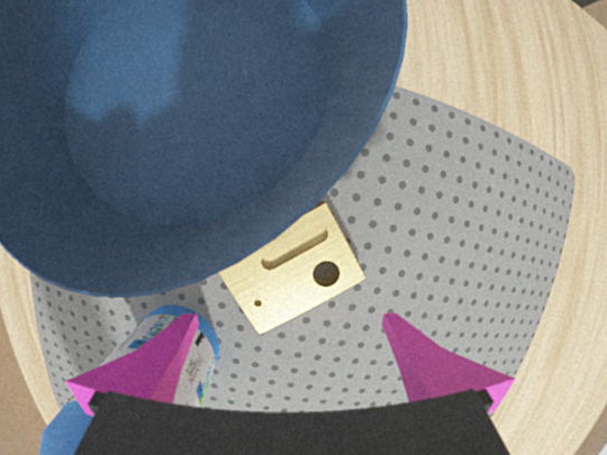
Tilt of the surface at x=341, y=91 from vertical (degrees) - 11°
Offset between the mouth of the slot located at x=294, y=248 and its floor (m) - 0.005 metres
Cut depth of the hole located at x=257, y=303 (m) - 0.004 metres
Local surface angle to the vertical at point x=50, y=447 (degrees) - 24°
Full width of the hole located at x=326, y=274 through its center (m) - 0.016 metres
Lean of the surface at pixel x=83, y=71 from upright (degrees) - 90°
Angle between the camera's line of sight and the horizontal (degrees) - 81°
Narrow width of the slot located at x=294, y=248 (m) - 0.009 metres
